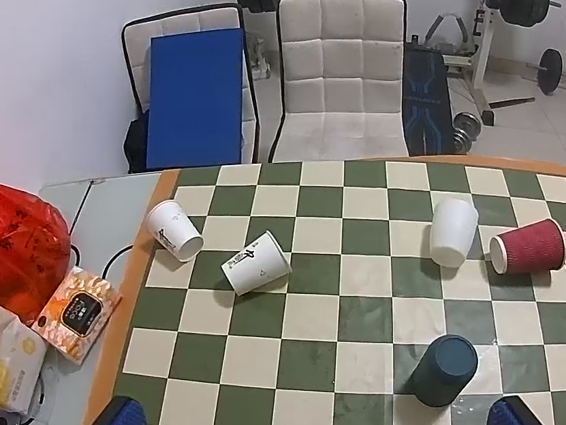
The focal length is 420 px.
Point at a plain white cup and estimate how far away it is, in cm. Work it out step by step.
Position in the image: (451, 231)
Edges: (448, 268), (456, 197)
Span in pixels = sqrt((456 - 448)^2 + (268 - 197)^2) = 71 px
Real span ≈ 11.2 cm
Distance from the camera = focal length * real span / span in pixels = 420 * 11.2 / 71 = 66.3 cm
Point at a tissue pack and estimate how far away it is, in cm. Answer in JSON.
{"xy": [75, 314], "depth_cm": 56.5}
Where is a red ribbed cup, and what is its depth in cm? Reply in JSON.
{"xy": [526, 246], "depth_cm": 57.8}
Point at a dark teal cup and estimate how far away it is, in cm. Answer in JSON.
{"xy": [443, 369], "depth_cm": 44.1}
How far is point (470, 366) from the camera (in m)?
0.441
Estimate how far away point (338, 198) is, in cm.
73.1
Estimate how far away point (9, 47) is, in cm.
60.5
